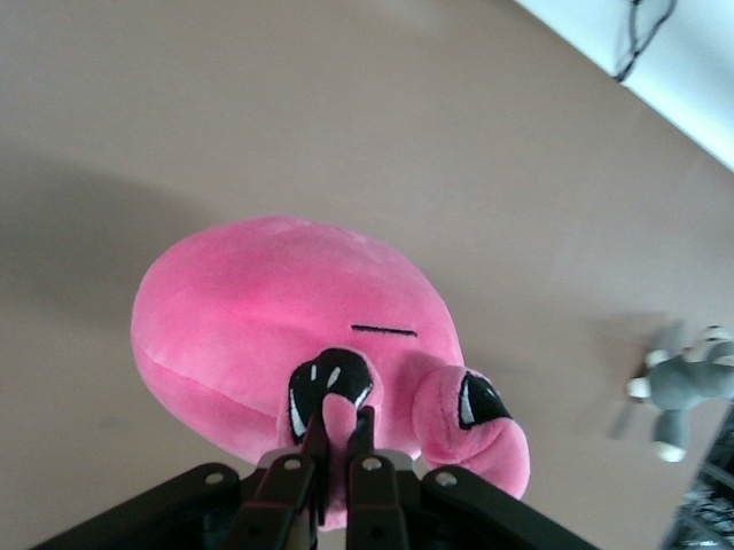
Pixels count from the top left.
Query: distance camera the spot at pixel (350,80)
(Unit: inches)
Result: 21.1
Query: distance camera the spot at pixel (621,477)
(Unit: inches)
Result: 39.6
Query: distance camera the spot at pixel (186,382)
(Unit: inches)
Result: 7.7
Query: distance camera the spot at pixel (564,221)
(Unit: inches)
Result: 28.9
